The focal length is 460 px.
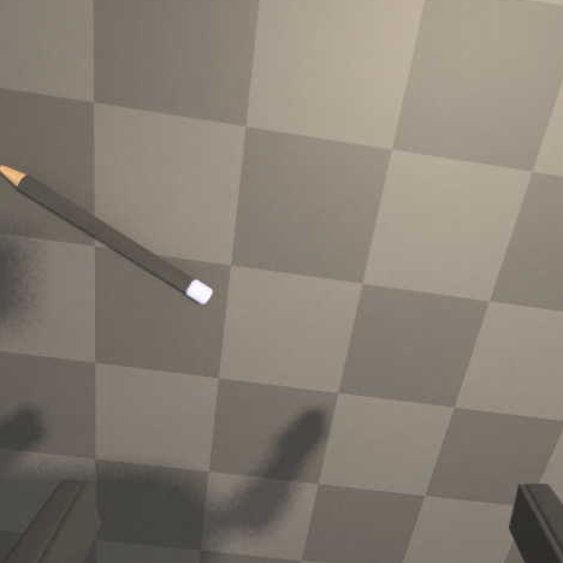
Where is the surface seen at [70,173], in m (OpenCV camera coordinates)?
(-0.087, -0.045, 0.192)

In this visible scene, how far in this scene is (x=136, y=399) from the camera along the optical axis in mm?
235

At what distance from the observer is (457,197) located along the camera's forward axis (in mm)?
192

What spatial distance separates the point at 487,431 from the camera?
23.7cm

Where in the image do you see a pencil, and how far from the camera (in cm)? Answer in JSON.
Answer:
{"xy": [106, 233], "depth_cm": 19.4}

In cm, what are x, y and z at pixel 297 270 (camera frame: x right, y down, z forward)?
(0.7, -0.5, 20.6)

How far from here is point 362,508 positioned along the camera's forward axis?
0.851ft

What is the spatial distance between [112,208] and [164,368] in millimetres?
81

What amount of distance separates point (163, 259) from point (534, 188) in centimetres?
16.3

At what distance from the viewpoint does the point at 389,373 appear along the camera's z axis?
225 millimetres

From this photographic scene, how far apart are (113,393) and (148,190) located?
4.17 inches

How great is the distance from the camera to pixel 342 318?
0.21 metres

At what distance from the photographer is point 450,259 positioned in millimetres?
202

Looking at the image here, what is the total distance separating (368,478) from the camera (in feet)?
0.82

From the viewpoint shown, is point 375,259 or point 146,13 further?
point 375,259

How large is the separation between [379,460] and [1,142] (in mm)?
232
